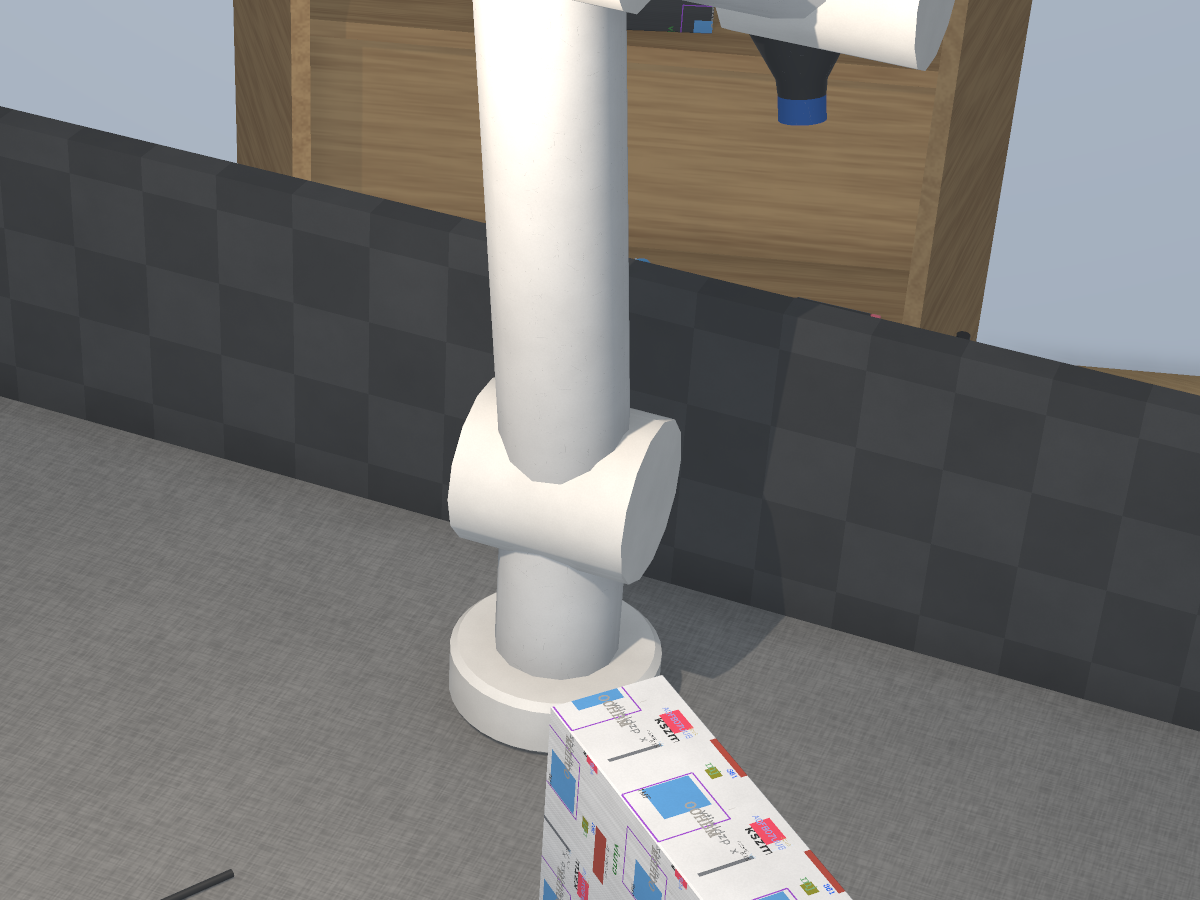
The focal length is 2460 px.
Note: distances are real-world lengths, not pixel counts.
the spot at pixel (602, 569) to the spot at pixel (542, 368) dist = 0.13 metres
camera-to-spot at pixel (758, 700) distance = 1.39 metres
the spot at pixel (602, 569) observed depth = 1.28 metres
